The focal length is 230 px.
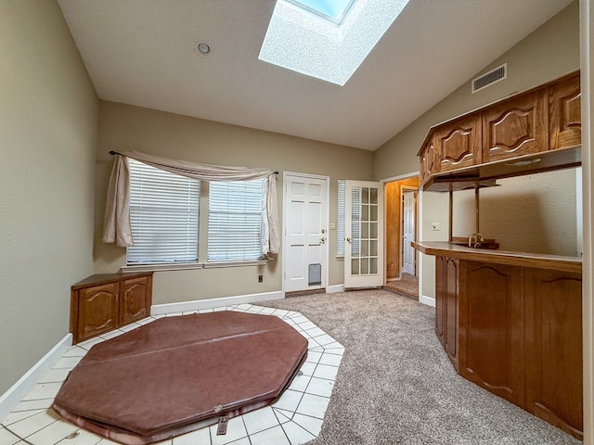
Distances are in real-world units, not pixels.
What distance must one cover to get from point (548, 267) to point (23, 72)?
339cm

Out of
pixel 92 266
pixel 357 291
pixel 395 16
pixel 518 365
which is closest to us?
pixel 518 365

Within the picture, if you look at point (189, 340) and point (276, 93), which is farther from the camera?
point (276, 93)

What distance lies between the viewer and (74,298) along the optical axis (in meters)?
2.25

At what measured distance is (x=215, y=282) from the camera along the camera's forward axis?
134 inches

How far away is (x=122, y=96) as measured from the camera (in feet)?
9.44

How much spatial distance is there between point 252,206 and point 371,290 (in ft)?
8.86

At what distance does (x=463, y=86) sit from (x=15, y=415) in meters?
5.16

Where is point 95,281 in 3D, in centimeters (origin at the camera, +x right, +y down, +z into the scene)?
(-213, 62, 243)

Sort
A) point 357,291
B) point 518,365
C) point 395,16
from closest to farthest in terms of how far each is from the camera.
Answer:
point 518,365, point 395,16, point 357,291

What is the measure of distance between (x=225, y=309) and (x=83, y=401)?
1.88m

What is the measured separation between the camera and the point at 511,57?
2570 mm

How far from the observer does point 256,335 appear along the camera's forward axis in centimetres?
238

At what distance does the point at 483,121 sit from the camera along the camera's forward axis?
170 cm

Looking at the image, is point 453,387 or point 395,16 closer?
point 453,387

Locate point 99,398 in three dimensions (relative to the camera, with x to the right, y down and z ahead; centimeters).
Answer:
(-126, 113, 147)

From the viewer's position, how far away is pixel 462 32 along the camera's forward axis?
236 centimetres

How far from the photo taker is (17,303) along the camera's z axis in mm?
1507

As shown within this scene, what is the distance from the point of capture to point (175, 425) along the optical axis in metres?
1.30

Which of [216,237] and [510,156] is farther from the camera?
[216,237]

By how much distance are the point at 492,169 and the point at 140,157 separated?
370 centimetres

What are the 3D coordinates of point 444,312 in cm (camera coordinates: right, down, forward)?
(143, 88, 224)

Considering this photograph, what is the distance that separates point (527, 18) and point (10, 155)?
4.42m
